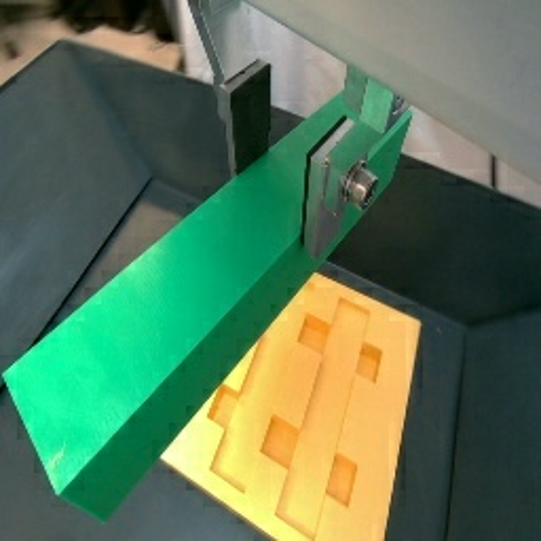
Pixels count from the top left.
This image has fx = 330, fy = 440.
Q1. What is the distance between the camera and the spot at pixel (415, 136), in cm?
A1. approx. 49.5 cm

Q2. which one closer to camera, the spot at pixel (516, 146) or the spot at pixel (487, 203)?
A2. the spot at pixel (516, 146)

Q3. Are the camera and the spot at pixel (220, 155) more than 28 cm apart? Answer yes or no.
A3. yes

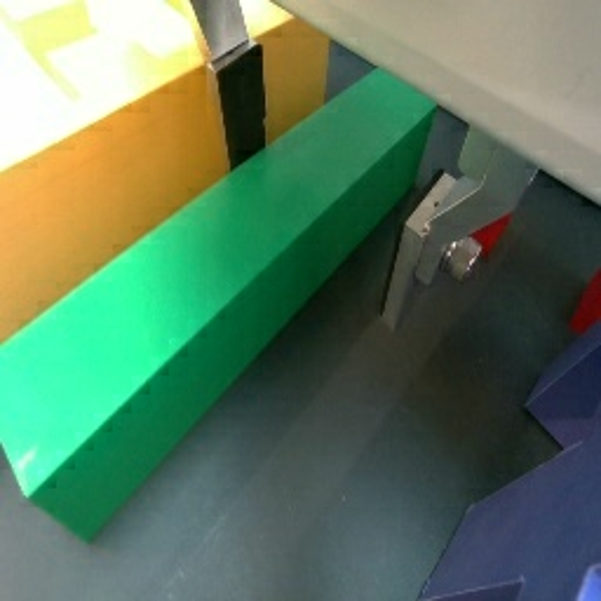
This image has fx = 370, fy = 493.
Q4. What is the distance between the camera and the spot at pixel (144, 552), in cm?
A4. approx. 11.3 cm

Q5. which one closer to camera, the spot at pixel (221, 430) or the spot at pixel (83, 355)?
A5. the spot at pixel (83, 355)

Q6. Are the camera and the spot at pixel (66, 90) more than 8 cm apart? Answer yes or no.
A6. yes

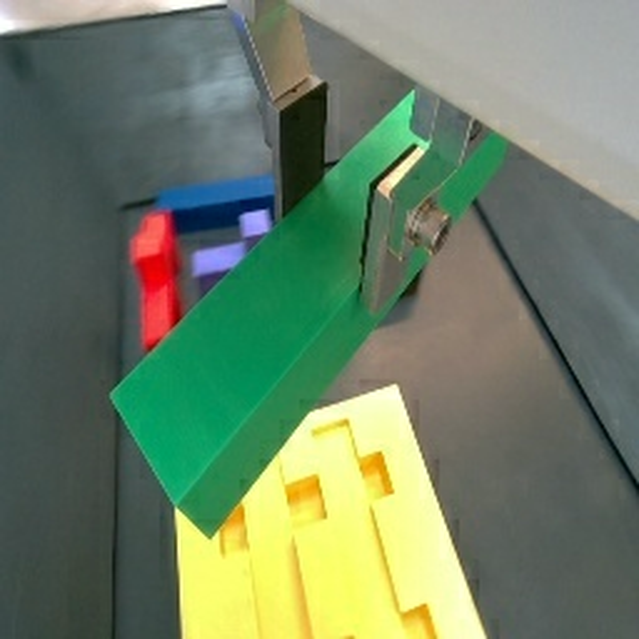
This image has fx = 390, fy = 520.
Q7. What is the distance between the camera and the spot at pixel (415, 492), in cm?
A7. approx. 35.5 cm

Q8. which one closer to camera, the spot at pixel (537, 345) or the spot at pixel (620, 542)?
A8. the spot at pixel (620, 542)

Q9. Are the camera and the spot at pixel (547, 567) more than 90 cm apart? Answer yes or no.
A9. no

